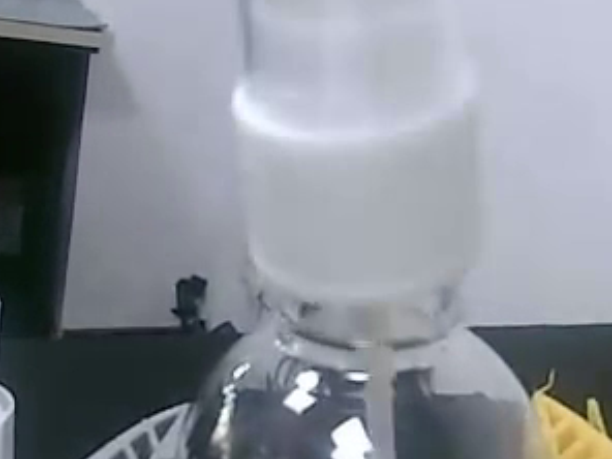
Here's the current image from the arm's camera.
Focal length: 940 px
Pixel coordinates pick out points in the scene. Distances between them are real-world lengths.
The segment joining the point at (218, 211) and the point at (180, 276) has a length of 0.18 meters.
The point at (172, 67) lies at roughly 1.94 meters from the camera.
Out of the point at (170, 369) and the point at (180, 276), closest to the camera is the point at (170, 369).
